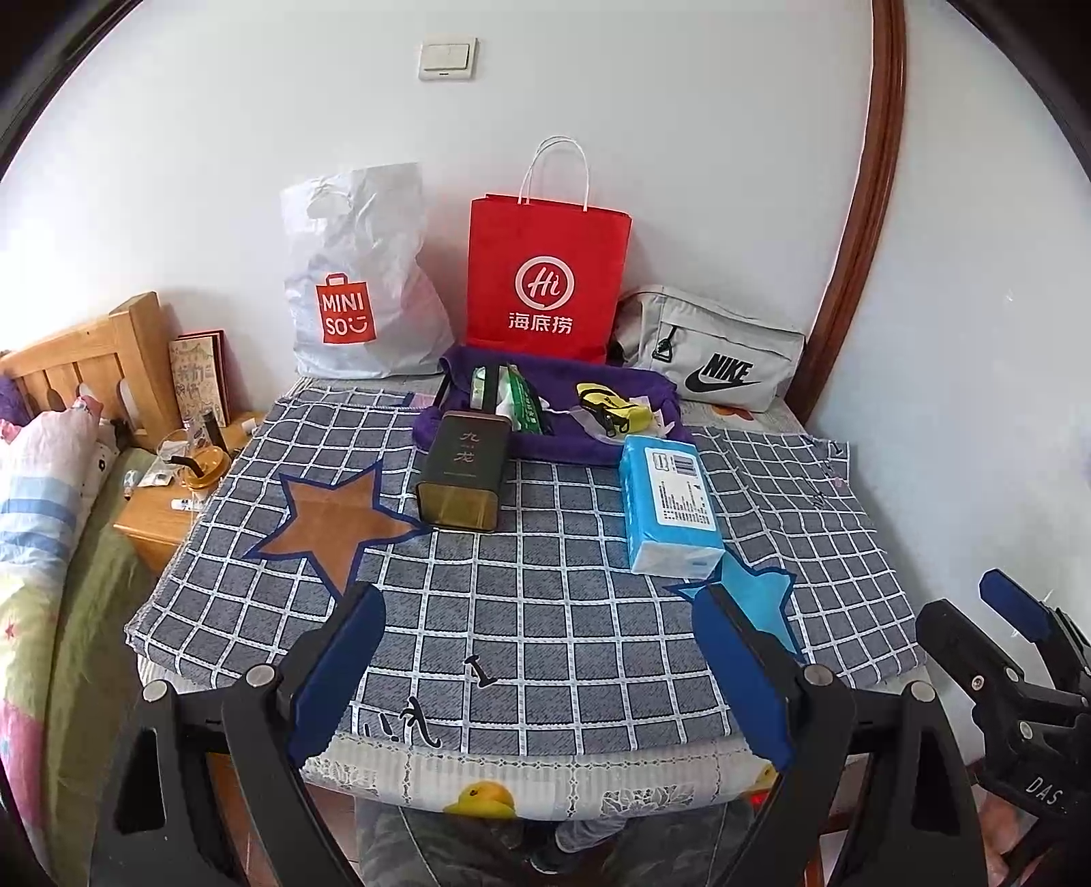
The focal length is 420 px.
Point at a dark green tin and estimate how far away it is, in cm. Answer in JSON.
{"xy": [464, 471], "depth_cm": 39.1}
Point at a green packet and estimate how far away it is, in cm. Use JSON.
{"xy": [526, 406], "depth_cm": 53.5}
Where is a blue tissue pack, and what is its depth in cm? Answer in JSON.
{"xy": [672, 504], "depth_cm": 40.0}
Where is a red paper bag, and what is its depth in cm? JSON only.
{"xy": [546, 280], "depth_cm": 56.4}
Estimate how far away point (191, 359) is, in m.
0.65
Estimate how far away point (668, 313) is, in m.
0.61
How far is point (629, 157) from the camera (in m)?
0.53
